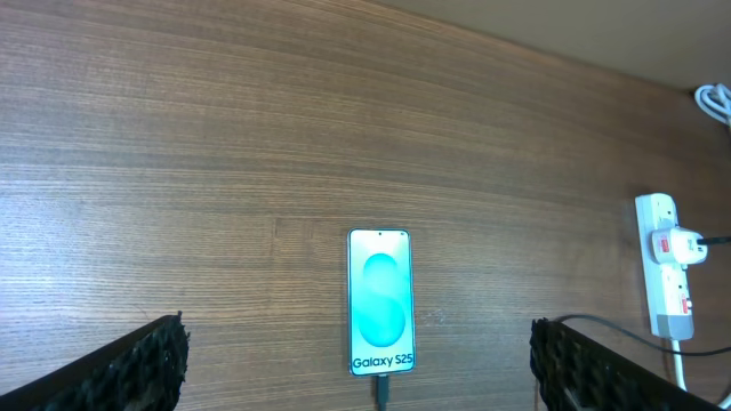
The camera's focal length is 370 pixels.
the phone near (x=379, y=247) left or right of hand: Right.
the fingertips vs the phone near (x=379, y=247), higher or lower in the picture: Lower.
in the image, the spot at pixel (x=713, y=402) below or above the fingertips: Below.
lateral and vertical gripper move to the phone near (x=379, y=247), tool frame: 1.4 cm to the right, 14.0 cm down.
